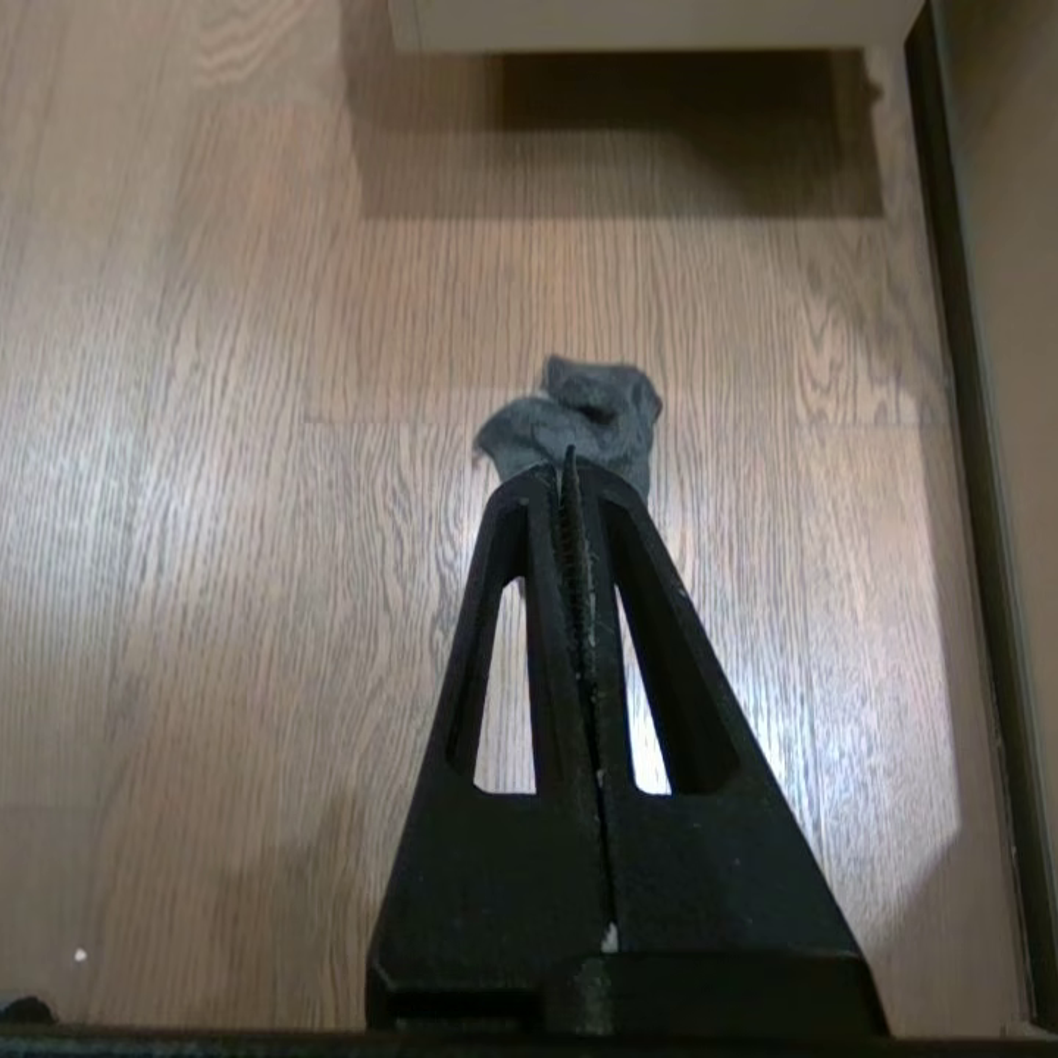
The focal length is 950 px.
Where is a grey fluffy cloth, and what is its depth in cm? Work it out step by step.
Pixel: (595, 409)
Endpoints: (496, 414), (653, 432)
Apparent span = √((653 − 496)² + (432 − 414)²) = 158 px
Actual span ≈ 12.3 cm
Distance = focal length × actual span ÷ apparent span = 950 × 12.3 ÷ 158 = 74.0 cm
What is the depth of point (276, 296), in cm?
77.9
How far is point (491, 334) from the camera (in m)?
0.761
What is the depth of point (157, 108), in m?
0.839
